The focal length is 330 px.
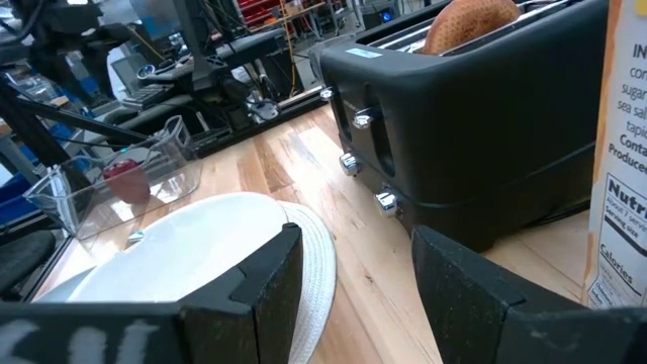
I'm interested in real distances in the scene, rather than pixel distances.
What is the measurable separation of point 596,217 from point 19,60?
0.629 meters

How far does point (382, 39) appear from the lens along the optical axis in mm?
397

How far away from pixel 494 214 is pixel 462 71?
0.397 ft

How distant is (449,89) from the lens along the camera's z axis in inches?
8.24

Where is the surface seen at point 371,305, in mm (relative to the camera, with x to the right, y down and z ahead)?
(39, 102, 275)

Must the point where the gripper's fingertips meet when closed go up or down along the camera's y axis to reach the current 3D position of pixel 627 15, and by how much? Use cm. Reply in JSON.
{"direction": "up", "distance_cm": 6.4}

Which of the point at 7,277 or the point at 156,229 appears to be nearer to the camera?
the point at 156,229

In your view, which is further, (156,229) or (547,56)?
(156,229)

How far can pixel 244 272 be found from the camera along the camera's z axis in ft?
0.237

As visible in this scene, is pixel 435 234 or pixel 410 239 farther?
pixel 410 239

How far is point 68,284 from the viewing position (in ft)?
1.583

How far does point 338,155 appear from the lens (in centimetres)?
54.3

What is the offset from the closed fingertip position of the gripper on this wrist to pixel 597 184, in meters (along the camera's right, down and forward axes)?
(0.086, -0.018, 0.006)

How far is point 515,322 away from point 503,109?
0.664 feet

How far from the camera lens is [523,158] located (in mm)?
243

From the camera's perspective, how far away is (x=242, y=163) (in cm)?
66.7

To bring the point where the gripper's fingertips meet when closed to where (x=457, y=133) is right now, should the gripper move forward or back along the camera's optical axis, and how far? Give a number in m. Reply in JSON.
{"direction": "forward", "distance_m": 0.115}

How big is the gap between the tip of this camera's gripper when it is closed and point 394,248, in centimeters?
22.4

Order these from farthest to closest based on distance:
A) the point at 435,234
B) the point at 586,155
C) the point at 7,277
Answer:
1. the point at 7,277
2. the point at 586,155
3. the point at 435,234

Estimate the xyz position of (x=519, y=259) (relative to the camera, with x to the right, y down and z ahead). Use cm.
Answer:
(15.6, 6.1, 26.2)

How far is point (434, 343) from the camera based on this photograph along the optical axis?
0.754 ft

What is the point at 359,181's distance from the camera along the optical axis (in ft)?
1.473

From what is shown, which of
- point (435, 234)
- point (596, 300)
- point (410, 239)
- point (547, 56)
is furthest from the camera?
point (410, 239)

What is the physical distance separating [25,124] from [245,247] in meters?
0.606

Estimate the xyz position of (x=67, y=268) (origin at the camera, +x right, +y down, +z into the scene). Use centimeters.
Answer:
(-42.4, 13.9, 53.3)

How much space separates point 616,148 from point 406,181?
0.554 feet

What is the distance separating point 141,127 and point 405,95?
1.128 m
